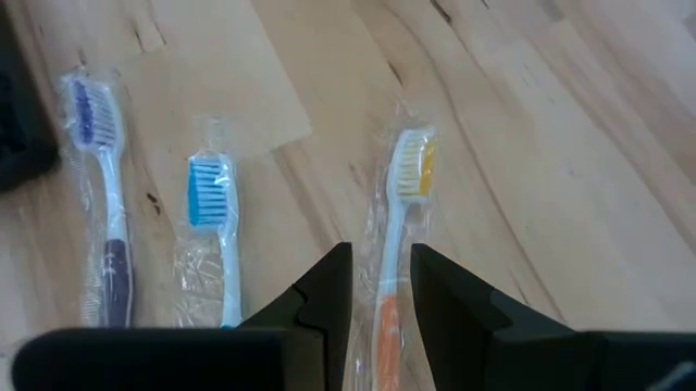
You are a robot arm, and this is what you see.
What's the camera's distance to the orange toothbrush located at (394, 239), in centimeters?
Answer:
13.9cm
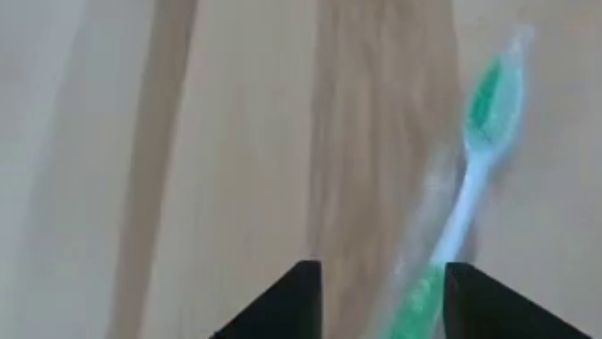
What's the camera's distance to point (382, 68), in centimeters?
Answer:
19.2cm
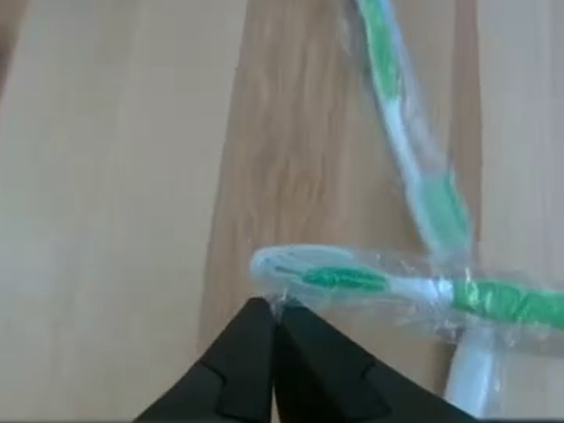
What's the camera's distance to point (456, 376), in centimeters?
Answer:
18.9cm
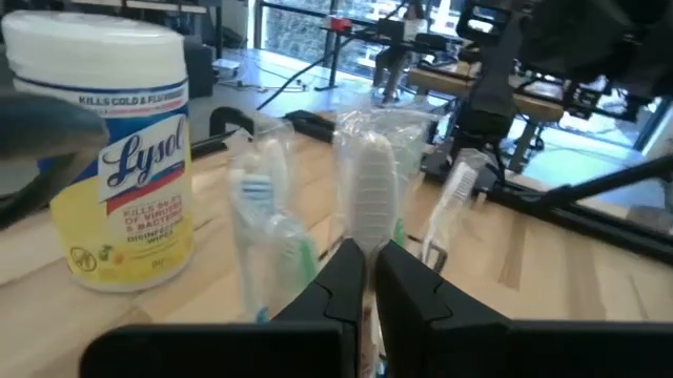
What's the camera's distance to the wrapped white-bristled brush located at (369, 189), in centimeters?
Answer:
9.4cm
